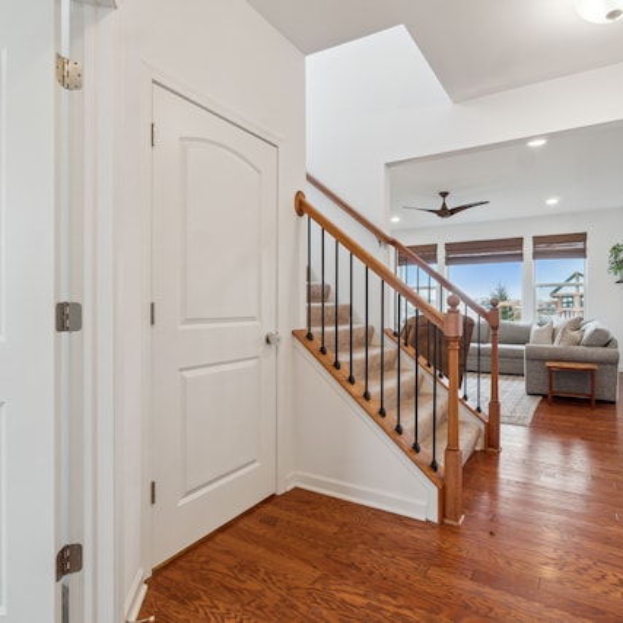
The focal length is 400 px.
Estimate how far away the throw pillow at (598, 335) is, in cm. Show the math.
Opposite edges: (581, 336), (611, 336)
True size ≈ 33.5 cm
Size in pixels = 611 − 581 = 30 px
Distance = focal length × true size ÷ size in pixels = 400 × 33.5 ÷ 30 = 446.7 cm
